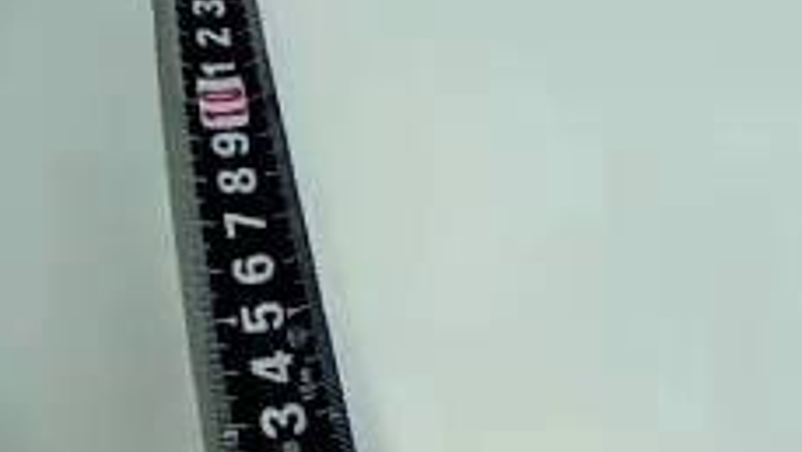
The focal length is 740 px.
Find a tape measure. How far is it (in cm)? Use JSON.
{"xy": [271, 387], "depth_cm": 12.9}
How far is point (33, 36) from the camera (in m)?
0.19
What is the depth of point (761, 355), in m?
0.14
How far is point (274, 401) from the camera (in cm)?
12.7
